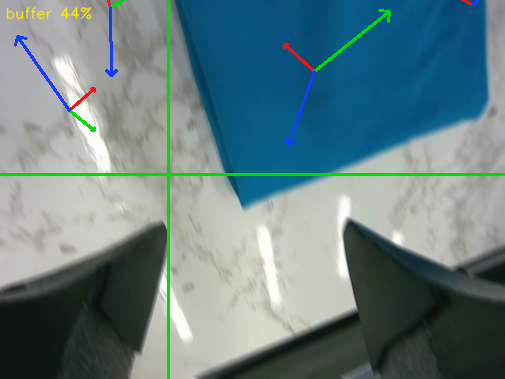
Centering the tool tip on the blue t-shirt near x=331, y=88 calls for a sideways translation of 54 millimeters right.
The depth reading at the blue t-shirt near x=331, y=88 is 215 millimeters.
